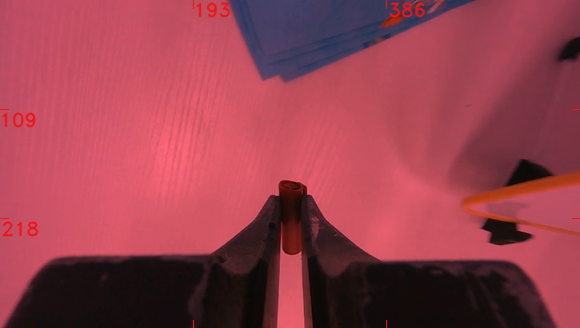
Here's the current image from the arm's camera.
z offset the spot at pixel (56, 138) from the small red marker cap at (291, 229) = 5.2 cm
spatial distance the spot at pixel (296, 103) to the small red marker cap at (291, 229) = 10.1 cm
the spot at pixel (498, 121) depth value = 23.8 cm
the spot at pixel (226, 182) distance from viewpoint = 22.5 cm
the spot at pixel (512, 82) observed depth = 22.9 cm
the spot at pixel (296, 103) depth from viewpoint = 21.3 cm
